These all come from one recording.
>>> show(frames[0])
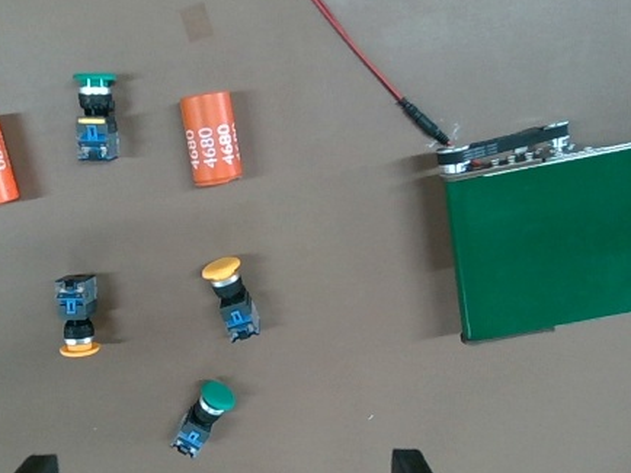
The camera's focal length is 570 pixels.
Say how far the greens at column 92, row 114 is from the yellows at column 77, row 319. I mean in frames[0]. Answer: Around 19.7 cm, point to point.
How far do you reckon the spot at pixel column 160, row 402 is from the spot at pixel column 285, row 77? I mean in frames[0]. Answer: Roughly 36.1 cm in a straight line.
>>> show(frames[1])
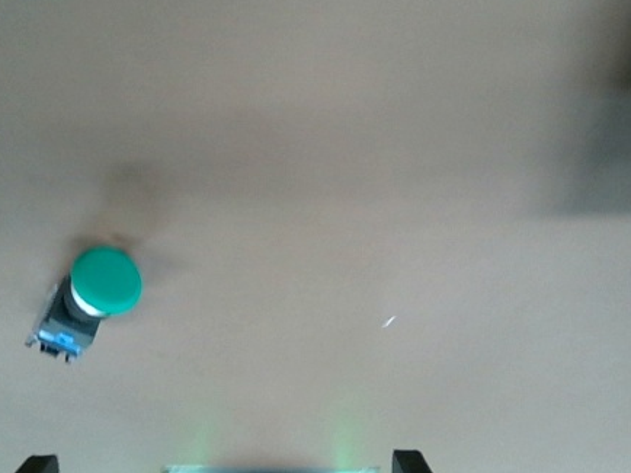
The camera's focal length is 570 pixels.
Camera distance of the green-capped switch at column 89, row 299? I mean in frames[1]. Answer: Maybe 26.9 cm.
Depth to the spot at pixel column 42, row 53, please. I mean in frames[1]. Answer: Roughly 22.4 cm from the viewpoint.
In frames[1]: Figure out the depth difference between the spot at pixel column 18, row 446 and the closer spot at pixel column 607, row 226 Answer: Just about 16.0 cm.
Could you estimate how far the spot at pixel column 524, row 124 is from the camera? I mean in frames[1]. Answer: The camera is 25.6 cm from the spot at pixel column 524, row 124.
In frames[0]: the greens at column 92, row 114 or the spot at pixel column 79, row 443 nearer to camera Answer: The greens at column 92, row 114 sit closer.
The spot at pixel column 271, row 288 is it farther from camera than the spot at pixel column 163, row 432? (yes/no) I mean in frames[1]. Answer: no
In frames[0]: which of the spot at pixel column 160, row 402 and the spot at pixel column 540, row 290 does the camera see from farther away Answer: The spot at pixel column 160, row 402.
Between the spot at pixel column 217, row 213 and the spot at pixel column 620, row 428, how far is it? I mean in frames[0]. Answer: Around 49.3 cm, point to point.
